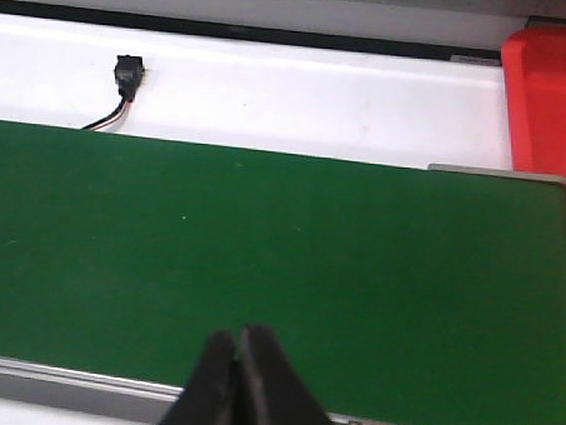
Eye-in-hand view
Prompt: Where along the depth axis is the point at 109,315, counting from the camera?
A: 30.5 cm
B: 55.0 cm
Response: A

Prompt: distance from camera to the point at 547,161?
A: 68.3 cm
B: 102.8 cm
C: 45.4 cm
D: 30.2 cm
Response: C

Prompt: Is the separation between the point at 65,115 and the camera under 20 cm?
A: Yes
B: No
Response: B

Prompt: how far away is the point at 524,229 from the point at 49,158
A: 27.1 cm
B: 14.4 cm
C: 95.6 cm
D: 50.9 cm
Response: A

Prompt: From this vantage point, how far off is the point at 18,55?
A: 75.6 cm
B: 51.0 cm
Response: B

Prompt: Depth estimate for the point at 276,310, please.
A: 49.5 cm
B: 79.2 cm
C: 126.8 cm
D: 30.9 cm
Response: D

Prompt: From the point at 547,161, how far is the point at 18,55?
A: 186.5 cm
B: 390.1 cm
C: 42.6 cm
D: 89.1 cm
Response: C

